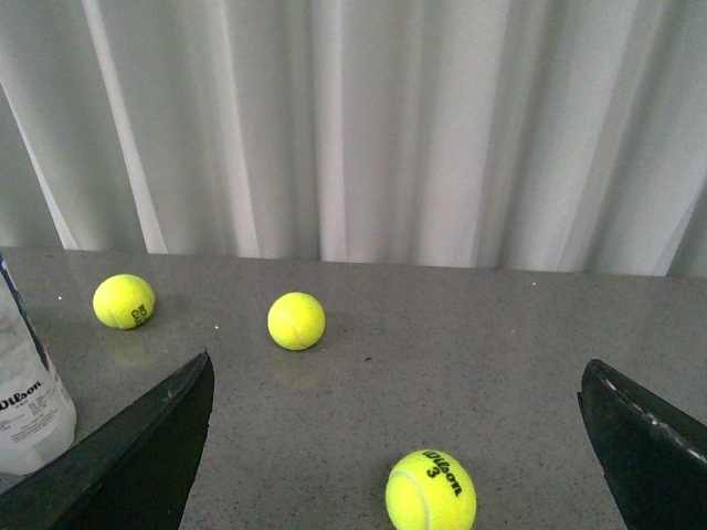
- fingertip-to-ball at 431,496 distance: 24.9 cm
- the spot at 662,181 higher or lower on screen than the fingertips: higher
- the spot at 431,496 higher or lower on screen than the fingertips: lower
